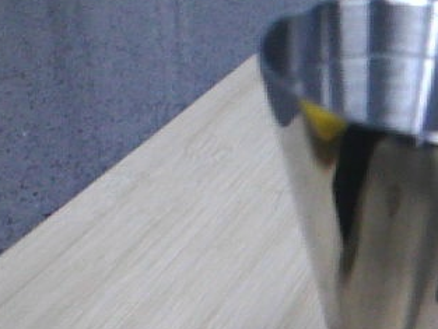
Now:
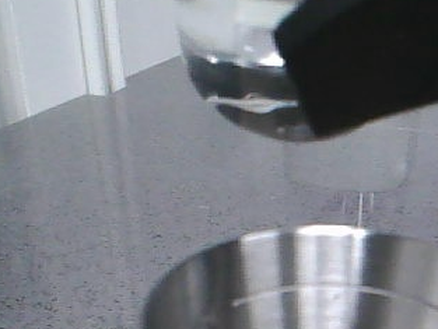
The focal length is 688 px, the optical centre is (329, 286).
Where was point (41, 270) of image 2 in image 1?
[119, 20]
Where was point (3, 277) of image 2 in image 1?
[83, 23]
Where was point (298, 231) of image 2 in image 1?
moved
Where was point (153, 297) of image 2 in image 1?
moved
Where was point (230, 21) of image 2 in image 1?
out of view
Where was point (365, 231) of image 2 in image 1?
moved
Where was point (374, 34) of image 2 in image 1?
out of view
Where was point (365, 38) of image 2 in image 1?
out of view
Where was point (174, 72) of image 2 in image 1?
out of view
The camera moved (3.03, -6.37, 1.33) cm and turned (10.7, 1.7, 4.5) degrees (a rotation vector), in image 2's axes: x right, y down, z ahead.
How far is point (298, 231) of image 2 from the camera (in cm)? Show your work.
Match in image 1: it moved, so can't triangulate
Depth ≈ 9.3 cm
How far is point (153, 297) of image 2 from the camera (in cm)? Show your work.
Match in image 1: it moved, so can't triangulate
Depth ≈ 7.4 cm
